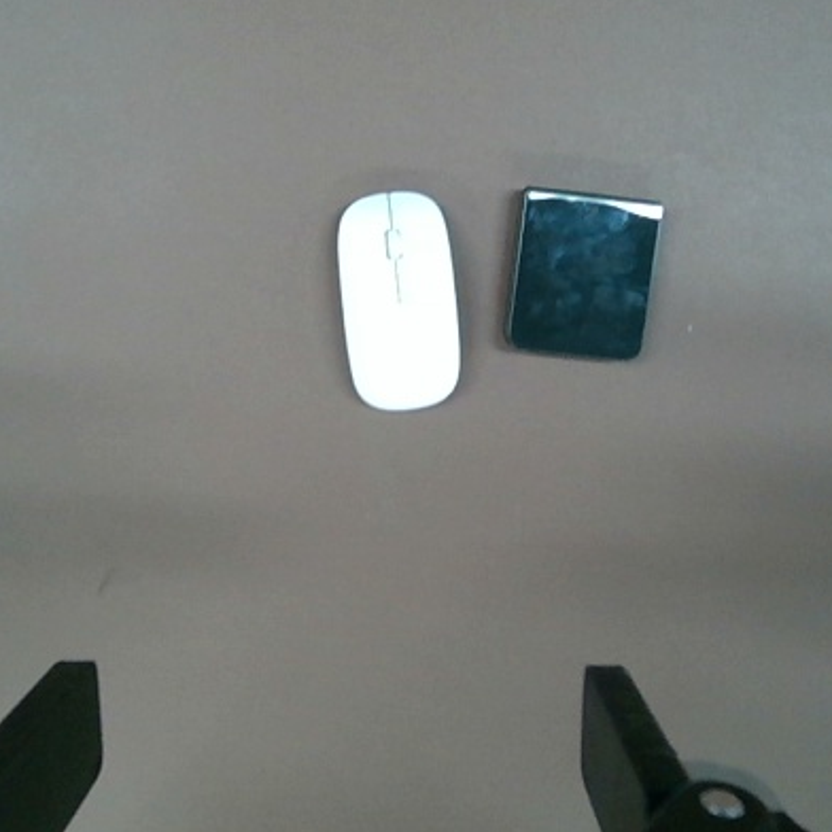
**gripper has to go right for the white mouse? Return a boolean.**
True

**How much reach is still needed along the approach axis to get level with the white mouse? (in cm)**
Around 26.6 centimeters.

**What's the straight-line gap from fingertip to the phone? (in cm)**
Around 31.9 centimeters.

